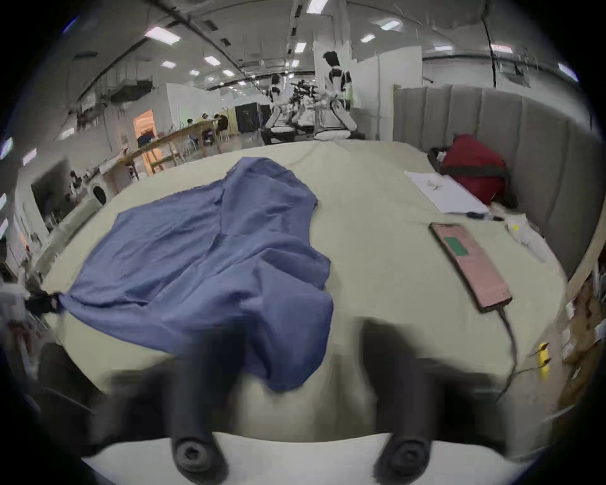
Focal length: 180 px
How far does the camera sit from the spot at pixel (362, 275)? About 19.2 cm.
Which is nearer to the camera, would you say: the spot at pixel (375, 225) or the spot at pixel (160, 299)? The spot at pixel (160, 299).
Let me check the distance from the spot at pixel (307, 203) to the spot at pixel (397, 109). About 95.6 cm.
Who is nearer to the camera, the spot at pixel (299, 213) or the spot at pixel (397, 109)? The spot at pixel (299, 213).
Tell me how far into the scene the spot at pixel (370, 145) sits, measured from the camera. About 73.7 cm.
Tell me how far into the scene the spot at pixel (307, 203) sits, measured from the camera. About 30.4 cm.
